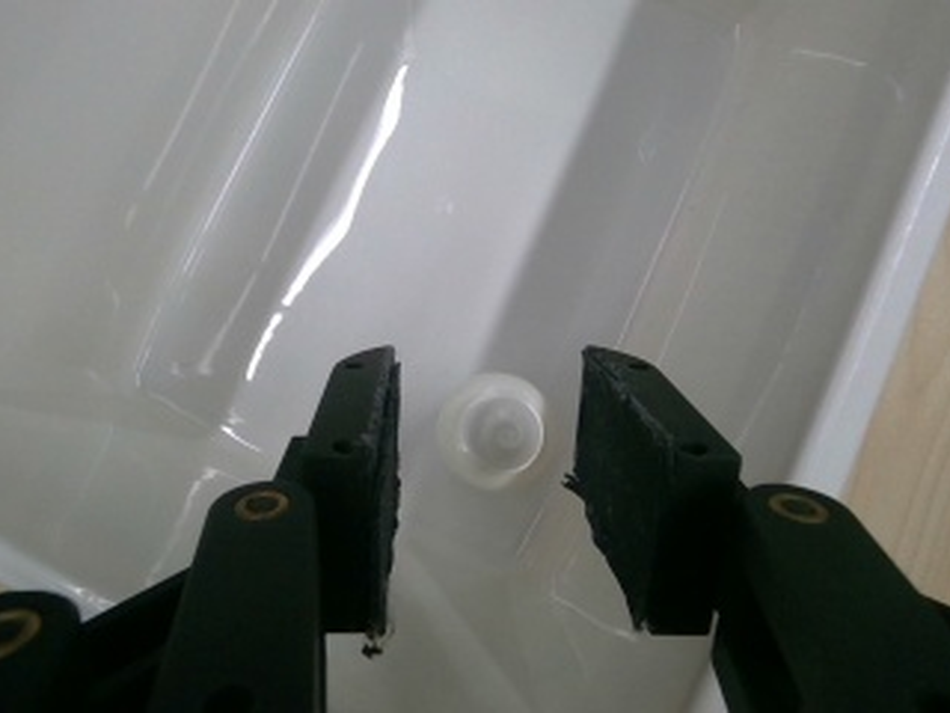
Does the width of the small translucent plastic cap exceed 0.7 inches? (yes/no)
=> yes
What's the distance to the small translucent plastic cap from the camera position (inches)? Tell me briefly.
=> The small translucent plastic cap appears at a camera distance of 9 inches.
